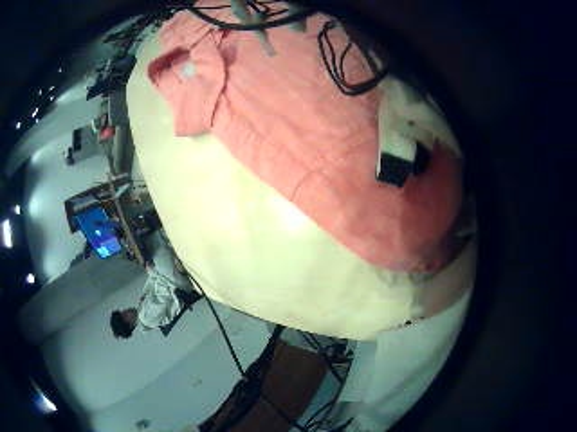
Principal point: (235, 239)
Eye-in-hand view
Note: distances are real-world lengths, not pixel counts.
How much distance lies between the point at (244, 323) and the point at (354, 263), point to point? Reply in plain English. The point at (244, 323) and the point at (354, 263) are 189.8 cm apart.
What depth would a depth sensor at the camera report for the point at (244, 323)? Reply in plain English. Looking through the camera, the point at (244, 323) is about 162.7 cm away.
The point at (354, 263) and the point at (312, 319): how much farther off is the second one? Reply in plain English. Along the viewing axis, the point at (312, 319) lies beyond the point at (354, 263) by 5.0 cm.
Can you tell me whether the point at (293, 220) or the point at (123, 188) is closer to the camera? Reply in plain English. Checking the point at (293, 220) against the point at (123, 188), the one with less depth is the point at (293, 220).
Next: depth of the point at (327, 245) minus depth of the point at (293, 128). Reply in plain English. Subtracting the depth of the point at (293, 128) from that of the point at (327, 245) gives 2.6 cm.
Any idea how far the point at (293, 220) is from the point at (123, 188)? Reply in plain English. The point at (123, 188) lies at a distance from the point at (293, 220) of about 107.2 cm.
